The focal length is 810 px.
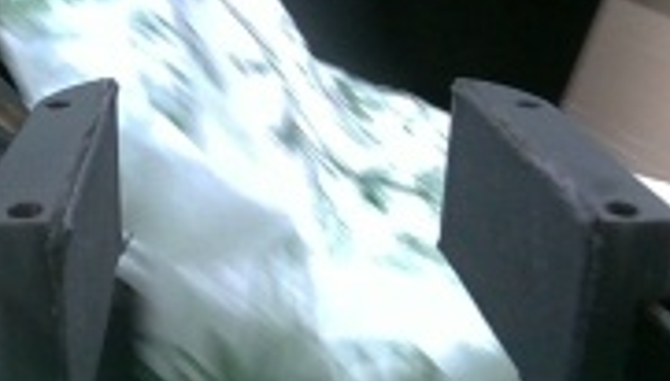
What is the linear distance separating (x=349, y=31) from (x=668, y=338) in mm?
1846

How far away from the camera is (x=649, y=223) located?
7.1 cm

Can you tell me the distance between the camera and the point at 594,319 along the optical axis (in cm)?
7.4

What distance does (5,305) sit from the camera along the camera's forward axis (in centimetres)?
7.2

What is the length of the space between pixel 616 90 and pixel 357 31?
57.5cm

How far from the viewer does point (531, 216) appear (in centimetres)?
8.2

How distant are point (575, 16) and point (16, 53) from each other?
1.444m

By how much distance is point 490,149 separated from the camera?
9.1 centimetres

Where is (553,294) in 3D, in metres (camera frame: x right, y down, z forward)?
(0.019, 0.009, 0.079)

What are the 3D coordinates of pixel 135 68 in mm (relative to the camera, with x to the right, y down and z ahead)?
(-38, -23, 147)

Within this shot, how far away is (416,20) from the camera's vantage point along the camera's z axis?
1.735 m

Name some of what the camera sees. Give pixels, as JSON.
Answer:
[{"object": "bag", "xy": [246, 149]}]

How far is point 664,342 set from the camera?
0.070 meters

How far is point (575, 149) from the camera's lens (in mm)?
83
